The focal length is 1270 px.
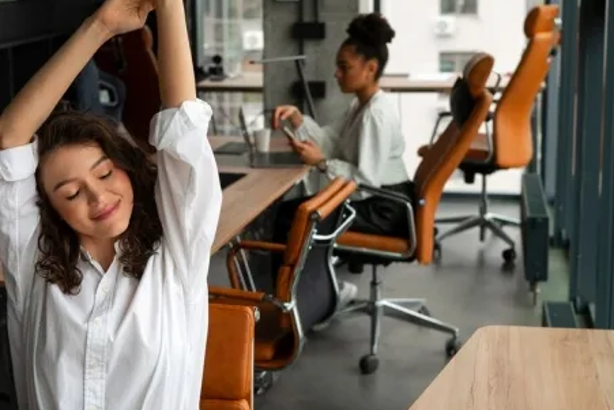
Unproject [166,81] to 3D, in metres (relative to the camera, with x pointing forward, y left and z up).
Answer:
(2.21, 0.25, 0.22)

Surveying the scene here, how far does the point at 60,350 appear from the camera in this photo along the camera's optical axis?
7.54ft

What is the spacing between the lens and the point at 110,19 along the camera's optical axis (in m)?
2.13

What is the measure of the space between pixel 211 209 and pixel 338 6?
4.59 m

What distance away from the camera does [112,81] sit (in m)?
7.69

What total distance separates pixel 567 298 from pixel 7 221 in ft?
13.7

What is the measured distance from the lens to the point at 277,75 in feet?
22.6

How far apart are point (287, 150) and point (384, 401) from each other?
1.26 meters

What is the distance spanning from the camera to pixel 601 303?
15.8ft

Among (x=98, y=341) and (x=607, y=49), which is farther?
(x=607, y=49)

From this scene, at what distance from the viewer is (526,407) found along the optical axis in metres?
2.41

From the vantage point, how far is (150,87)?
790 centimetres

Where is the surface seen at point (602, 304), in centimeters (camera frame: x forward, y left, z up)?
(480, -111, -37)

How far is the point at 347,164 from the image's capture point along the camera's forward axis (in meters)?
5.18

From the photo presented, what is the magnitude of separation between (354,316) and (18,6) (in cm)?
389

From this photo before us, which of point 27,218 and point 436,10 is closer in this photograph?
point 27,218

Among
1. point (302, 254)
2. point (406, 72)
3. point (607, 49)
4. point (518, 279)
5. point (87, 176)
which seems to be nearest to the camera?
point (87, 176)

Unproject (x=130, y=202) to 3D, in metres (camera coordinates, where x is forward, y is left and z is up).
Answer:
(2.34, 0.33, 0.00)

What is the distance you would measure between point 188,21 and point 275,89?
2.21 meters

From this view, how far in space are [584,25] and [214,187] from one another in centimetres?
369

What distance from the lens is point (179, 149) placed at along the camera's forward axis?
2.19 metres

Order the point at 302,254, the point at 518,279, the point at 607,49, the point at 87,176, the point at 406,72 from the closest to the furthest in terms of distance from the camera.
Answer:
1. the point at 87,176
2. the point at 302,254
3. the point at 607,49
4. the point at 518,279
5. the point at 406,72

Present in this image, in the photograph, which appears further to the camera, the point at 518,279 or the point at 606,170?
the point at 518,279
